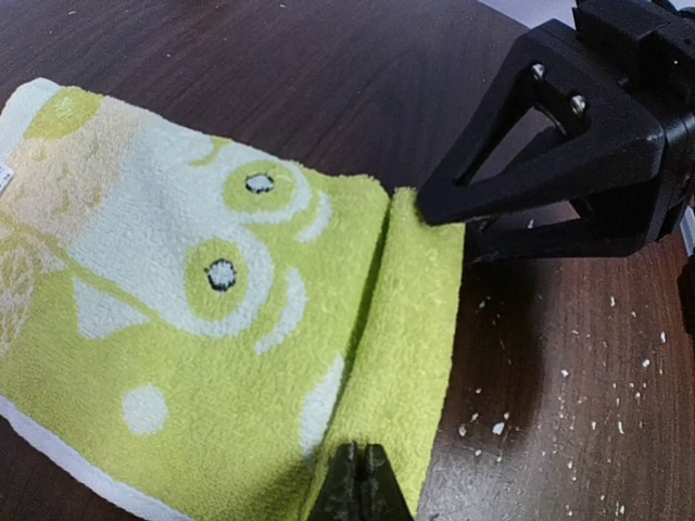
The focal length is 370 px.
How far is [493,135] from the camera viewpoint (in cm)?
11.4

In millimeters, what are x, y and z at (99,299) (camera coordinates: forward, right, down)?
(90, -77, 8)

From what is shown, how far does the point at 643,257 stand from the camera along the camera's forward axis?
0.195m

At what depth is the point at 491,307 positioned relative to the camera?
142 millimetres

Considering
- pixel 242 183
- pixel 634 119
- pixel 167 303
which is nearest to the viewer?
pixel 634 119

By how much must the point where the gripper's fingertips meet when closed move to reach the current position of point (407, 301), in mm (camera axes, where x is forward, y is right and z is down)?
(16, 14, -44)

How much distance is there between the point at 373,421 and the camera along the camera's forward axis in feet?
0.303

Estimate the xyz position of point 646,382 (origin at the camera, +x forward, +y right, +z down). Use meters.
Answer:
(0.148, 0.156, 0.060)

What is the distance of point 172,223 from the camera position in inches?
4.13

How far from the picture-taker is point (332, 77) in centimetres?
18.7

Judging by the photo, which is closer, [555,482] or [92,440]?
[92,440]

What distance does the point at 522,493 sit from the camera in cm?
10.9

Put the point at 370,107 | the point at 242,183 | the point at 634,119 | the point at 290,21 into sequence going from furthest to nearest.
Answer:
the point at 290,21, the point at 370,107, the point at 242,183, the point at 634,119

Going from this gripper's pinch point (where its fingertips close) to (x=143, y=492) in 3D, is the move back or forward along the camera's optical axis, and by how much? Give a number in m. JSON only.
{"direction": "back", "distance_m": 0.020}

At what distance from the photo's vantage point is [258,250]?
10.7 cm

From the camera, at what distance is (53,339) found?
0.262 ft

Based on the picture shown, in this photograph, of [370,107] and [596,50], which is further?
[370,107]

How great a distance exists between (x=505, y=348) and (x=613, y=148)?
0.284ft

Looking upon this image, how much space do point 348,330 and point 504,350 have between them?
0.231 ft

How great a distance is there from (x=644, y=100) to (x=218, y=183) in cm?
13.8

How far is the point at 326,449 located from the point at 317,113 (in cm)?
14.9

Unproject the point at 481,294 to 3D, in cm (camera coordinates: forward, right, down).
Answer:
(14.4, 5.1, 1.0)

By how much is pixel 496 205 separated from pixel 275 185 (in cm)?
7.3

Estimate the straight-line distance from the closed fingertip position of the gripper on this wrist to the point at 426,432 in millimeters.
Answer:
21

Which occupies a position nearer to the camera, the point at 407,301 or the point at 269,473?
the point at 269,473

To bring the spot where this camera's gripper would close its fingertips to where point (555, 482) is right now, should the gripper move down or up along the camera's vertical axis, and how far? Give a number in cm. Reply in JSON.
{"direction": "down", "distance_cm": 3.0}

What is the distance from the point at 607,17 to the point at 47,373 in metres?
0.198
